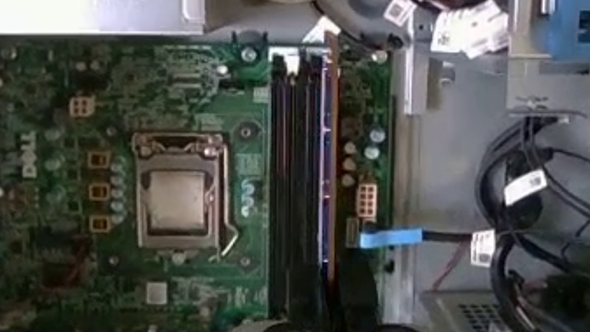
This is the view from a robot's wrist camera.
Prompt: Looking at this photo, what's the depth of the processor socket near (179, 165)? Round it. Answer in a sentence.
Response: Measured from the camera, the processor socket near (179, 165) is 0.38 meters away.

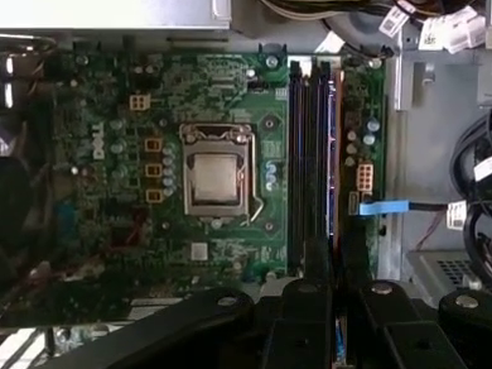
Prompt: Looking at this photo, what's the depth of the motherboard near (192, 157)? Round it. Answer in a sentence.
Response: Measured from the camera, the motherboard near (192, 157) is 0.35 meters away.

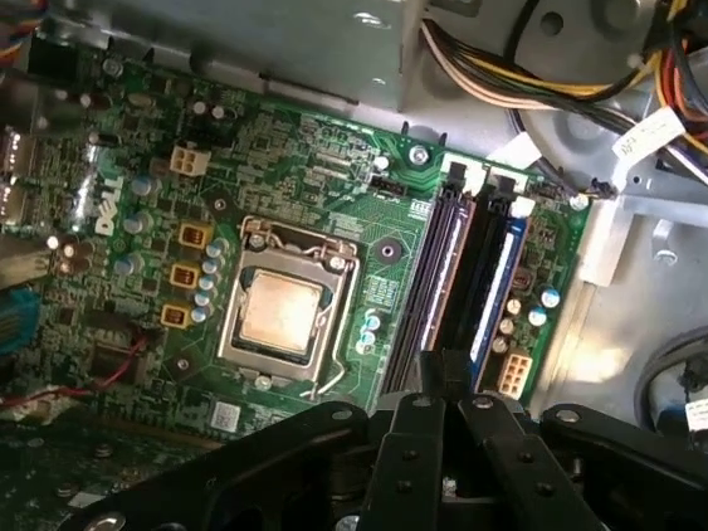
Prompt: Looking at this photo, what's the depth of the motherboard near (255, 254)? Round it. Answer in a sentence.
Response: Measured from the camera, the motherboard near (255, 254) is 0.21 meters away.

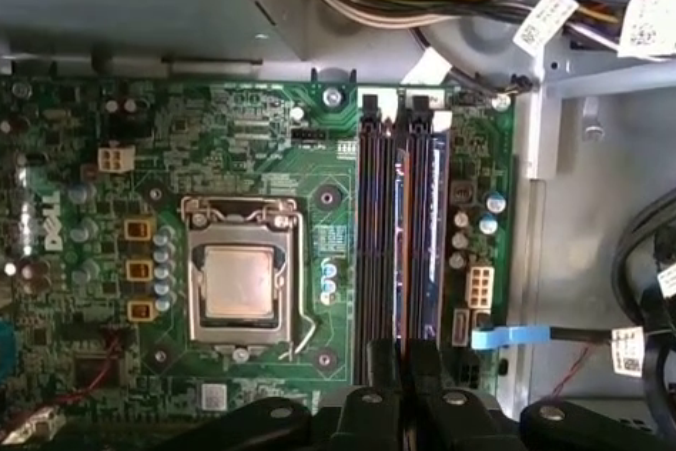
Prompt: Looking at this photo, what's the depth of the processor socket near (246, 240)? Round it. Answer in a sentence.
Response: Measured from the camera, the processor socket near (246, 240) is 0.25 meters away.

